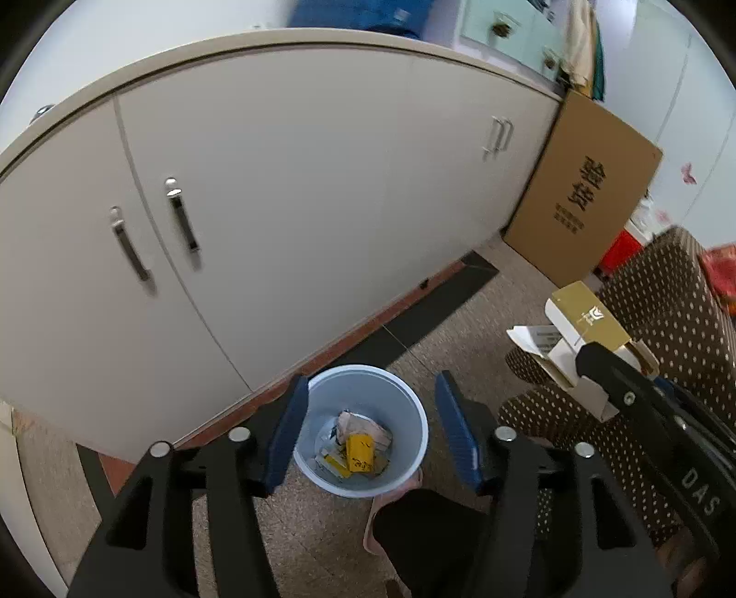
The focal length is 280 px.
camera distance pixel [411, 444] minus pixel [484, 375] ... -31.6 cm
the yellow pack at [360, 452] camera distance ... 58.9 cm
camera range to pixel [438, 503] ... 40.8 cm
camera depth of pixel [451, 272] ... 106.6 cm
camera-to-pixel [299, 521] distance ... 53.2 cm
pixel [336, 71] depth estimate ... 25.1 cm
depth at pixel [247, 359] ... 53.6 cm
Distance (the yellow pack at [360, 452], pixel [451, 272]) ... 74.9 cm
